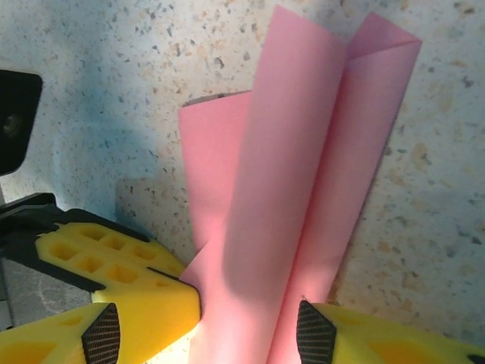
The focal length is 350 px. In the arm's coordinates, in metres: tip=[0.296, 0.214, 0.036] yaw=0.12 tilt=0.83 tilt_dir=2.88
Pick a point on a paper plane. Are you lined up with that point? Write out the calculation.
Paper plane: at (291, 197)
Spot straight below the gripper: (251, 296)
Offset right in the image ~ 0.011 m
Offset up in the image ~ 0.033 m
Image right, in the arm's axes = (cos(yaw), sin(yaw)) = (cos(0.12), sin(0.12)) = (0.993, 0.120)
Image up, in the arm's axes = (-sin(yaw), cos(yaw)) = (-0.120, 0.993)
Move = offset right * image right + offset up * image up = 0.011 * (0.993, 0.120) + 0.033 * (-0.120, 0.993) = (0.007, 0.034) m
New position = tip + move = (0.296, 0.214) + (0.007, 0.034) = (0.303, 0.248) m
Distance to move = sqrt(0.007**2 + 0.034**2) = 0.035 m
Lined up (within 0.02 m)? 0.035 >= 0.02, so no
